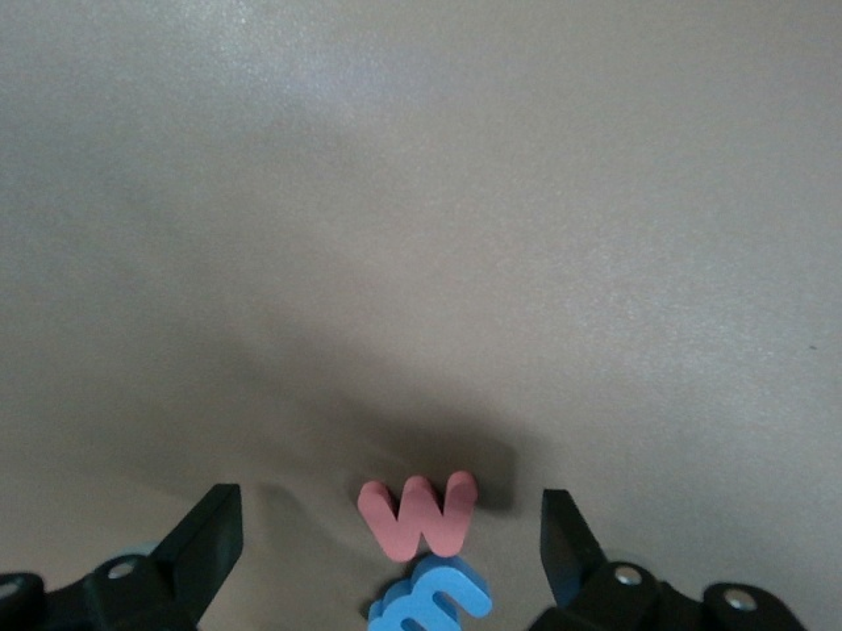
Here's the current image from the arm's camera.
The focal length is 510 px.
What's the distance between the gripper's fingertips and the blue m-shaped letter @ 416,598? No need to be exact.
3 cm away.
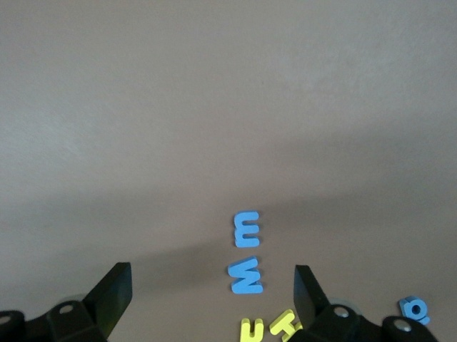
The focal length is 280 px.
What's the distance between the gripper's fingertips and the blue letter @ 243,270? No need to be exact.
13 cm away.
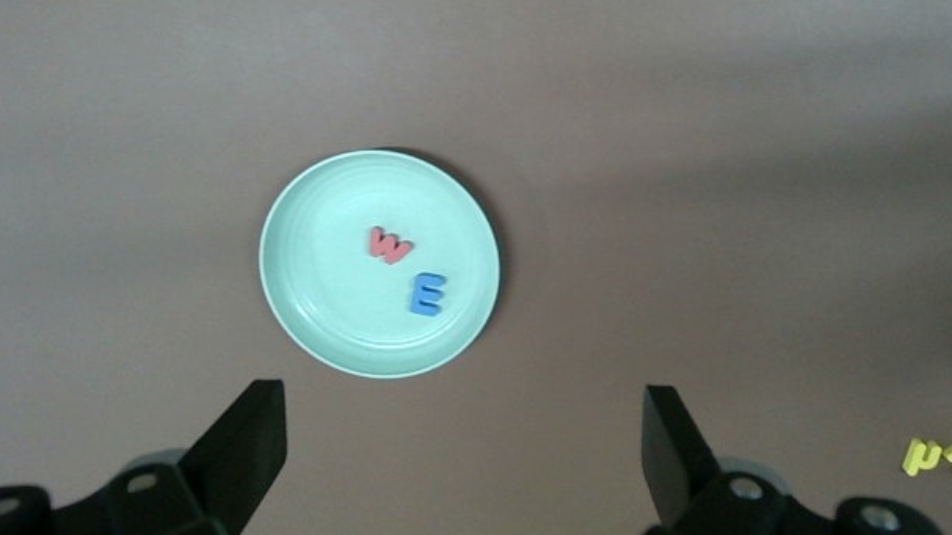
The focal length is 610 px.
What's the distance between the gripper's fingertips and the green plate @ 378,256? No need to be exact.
37 cm away.
